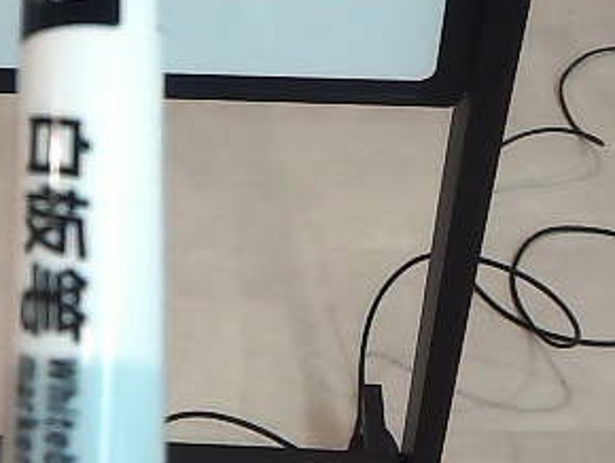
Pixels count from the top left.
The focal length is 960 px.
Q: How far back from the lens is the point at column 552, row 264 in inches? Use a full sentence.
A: Relative to the camera, the point at column 552, row 264 sits at a depth of 55.2 in.
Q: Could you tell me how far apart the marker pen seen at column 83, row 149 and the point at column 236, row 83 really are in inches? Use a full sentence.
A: Measured point to point, the marker pen seen at column 83, row 149 and the point at column 236, row 83 are 17.1 in apart.
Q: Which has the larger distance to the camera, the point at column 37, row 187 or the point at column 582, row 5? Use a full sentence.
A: Of the point at column 37, row 187 and the point at column 582, row 5, the more distant from the viewpoint is the point at column 582, row 5.
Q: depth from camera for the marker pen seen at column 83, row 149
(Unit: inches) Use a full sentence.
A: The estimated depth of the marker pen seen at column 83, row 149 from the camera is 3.5 in.
